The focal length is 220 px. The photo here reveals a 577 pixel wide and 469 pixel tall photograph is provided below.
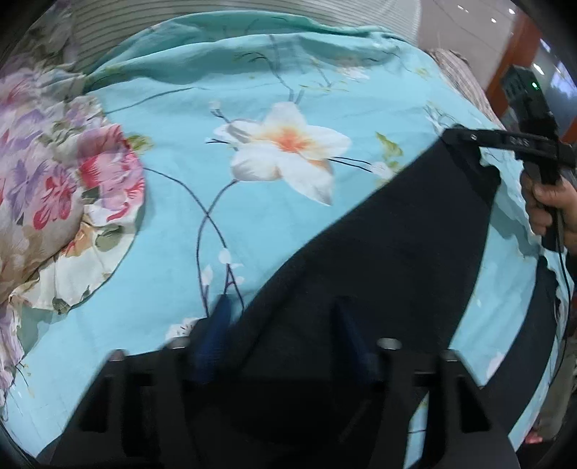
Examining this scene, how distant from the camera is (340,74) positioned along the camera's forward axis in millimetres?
243

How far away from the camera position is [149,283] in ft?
0.369

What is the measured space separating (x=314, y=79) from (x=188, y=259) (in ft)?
0.836

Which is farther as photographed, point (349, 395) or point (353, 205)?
point (353, 205)

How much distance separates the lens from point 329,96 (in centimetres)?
20.5

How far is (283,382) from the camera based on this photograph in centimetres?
9.5

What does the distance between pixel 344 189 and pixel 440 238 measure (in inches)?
3.34

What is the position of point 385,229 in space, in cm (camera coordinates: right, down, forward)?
(6.8, -0.8, 13.8)

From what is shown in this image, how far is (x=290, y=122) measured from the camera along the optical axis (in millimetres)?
182

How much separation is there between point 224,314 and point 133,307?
6.0cm

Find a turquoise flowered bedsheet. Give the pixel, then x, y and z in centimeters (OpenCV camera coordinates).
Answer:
(180, 162), at (-7.6, -5.9, 14.6)

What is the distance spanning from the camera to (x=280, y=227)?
142mm

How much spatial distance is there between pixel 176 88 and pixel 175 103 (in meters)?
0.023

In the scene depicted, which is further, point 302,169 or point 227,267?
point 302,169

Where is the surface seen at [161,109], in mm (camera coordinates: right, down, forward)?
(-111, -120, 153)

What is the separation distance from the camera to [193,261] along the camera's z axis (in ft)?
0.402

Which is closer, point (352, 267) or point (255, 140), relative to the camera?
point (352, 267)

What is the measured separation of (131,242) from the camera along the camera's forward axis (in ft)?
0.390
